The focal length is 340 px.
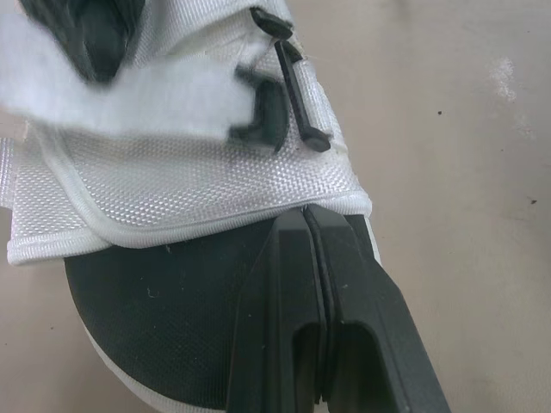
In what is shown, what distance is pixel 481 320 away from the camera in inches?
5.08

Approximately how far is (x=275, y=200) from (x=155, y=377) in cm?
5.7

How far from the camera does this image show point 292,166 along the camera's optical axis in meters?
0.099

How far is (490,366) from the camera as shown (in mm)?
120

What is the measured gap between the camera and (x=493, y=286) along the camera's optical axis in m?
0.135

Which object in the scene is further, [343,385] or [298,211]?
[298,211]

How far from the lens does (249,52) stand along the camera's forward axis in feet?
0.327

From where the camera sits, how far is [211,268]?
9.6 cm

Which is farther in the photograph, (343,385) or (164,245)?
(164,245)

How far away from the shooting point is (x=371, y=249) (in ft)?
0.340

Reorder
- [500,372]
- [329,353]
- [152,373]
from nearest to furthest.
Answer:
[329,353] → [152,373] → [500,372]

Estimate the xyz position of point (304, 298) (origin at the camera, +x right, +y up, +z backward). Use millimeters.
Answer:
(5, -16, -60)

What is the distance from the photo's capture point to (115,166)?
103mm

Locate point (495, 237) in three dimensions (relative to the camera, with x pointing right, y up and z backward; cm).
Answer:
(9.6, -1.4, -14.7)

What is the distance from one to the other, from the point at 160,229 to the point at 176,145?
0.082ft

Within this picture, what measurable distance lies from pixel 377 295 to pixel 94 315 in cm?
8.3

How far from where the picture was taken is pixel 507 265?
0.139 m

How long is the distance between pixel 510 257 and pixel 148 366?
14.5 centimetres

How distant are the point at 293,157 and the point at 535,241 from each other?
0.119m

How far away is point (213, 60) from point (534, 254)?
5.80 inches

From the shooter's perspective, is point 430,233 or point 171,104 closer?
point 171,104

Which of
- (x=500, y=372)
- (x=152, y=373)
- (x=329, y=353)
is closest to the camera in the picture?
(x=329, y=353)

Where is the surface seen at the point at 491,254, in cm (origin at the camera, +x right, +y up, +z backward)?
(9.2, -2.0, -14.3)
